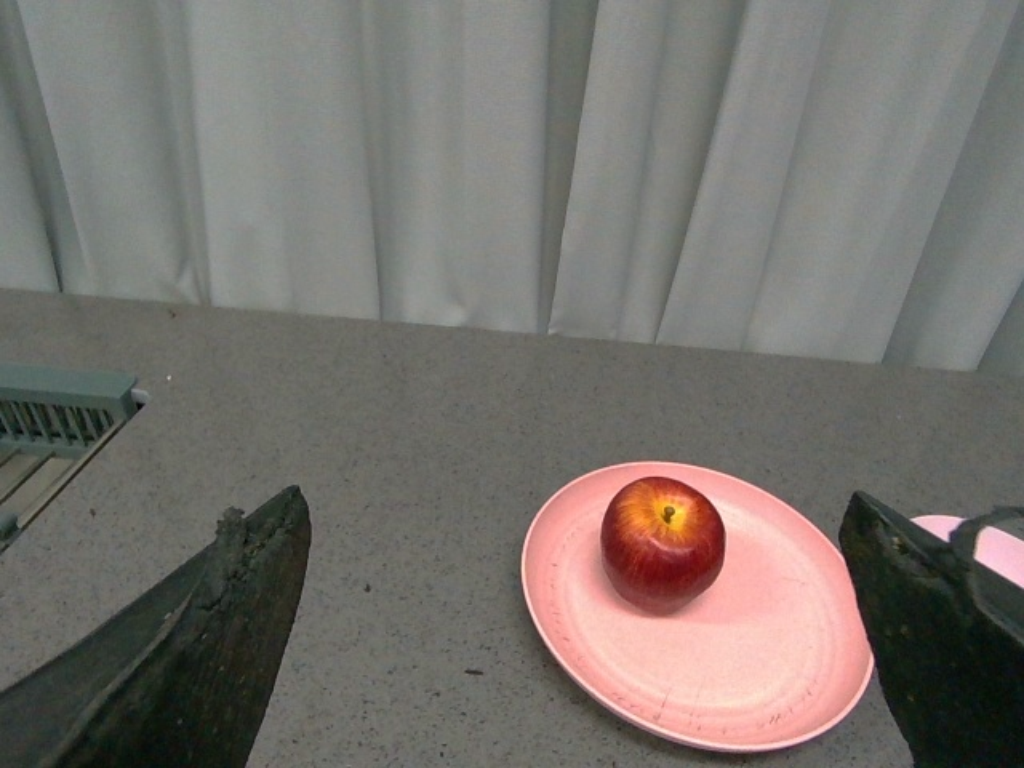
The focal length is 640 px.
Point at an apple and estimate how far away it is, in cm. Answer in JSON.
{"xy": [663, 532], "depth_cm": 39.4}
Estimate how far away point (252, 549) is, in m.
0.081
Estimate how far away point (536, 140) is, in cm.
64.2
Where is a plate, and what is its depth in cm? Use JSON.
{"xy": [762, 663], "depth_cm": 39.6}
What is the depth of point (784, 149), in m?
0.614
